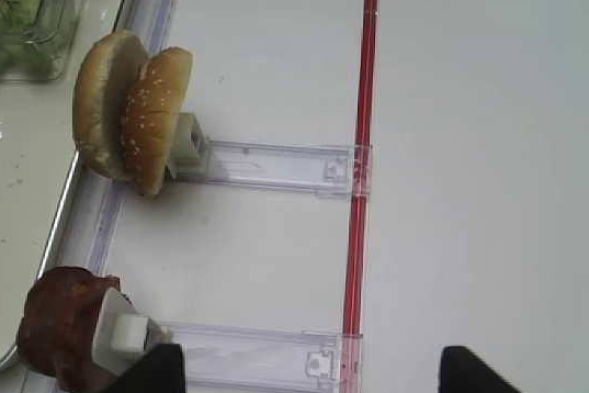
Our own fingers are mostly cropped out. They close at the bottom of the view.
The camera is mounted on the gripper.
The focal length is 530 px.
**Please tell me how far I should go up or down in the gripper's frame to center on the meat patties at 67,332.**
0.062 m down

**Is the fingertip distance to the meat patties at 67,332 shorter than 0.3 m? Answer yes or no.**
yes

